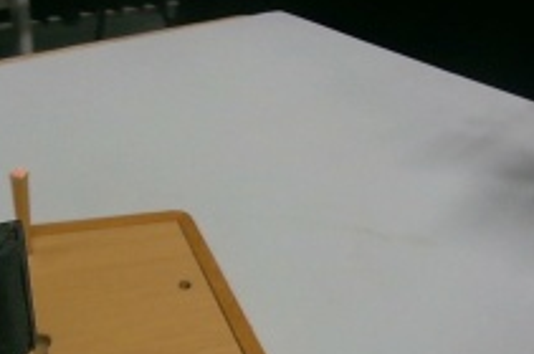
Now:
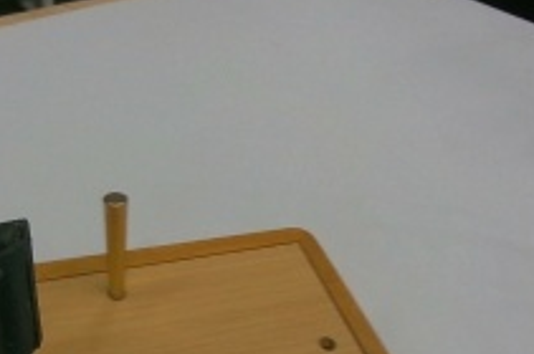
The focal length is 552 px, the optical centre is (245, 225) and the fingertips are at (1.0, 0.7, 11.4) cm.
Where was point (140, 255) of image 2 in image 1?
[49, 227]
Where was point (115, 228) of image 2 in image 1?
[19, 198]
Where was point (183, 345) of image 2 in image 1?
[71, 284]
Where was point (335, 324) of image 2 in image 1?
[194, 273]
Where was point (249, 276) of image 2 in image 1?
[132, 241]
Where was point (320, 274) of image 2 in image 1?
[189, 240]
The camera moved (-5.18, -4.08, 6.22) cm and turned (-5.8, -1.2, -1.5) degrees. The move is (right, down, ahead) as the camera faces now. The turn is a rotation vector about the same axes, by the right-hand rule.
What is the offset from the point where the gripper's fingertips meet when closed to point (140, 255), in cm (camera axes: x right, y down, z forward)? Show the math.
In image 1: (49, 227)
Lens distortion: small
Corrected for the turn = (49, 227) rotated by (5.8, 1.2, 1.5) degrees = (62, 166)
Disparity in y = 166 − 255 = -89 px
Pixels from centre = 166 − 225 = -59 px
Depth = (focal length × move down − pixels from centre × move ahead) ÷ disparity = (552 × (-4.08) − (-59) × 6.22) ÷ (-89) = (-2252.16 − (-366.98)) ÷ (-89) = -1885.18 ÷ (-89) = 21.2 cm
Right of the camera = (x − centre x) × depth ÷ focal length = (140 − 245) × 21.2 ÷ 552 = -4.0 cm
Down from the camera = (y − centre y) × depth ÷ focal length = (255 − 225) × 21.2 ÷ 552 = 1.2 cm
From the fingertips = (right, down, depth) − fingertips = (-4.0, 1.2, 21.2) − (1.0, 0.7, 11.4) = (-5.0, 0.5, 9.8) cm
Between the fingers? no
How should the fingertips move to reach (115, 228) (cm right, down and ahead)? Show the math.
In image 1: (19, 198)
Lens distortion: small
Corrected for the turn = (19, 198) rotated by (5.8, 1.2, 1.5) degrees = (32, 136)
Disparity in y = 136 − 228 = -92 px
Pixels from centre = 136 − 225 = -89 px
Depth = (focal length × move down − pixels from centre × move ahead) ÷ disparity = (552 × (-4.08) − (-89) × 6.22) ÷ (-92) = (-2252.16 − (-553.58)) ÷ (-92) = -1698.58 ÷ (-92) = 18.5 cm
Right of the camera = (x − centre x) × depth ÷ focal length = (115 − 245) × 18.5 ÷ 552 = -4.4 cm
Down from the camera = (y − centre y) × depth ÷ focal length = (228 − 225) × 18.5 ÷ 552 = 0.1 cm
From the fingertips = (right, down, depth) − fingertips = (-4.4, 0.1, 18.5) − (1.0, 0.7, 11.4) = (-5.4, -0.6, 7.1) cm
Between the fingers? no
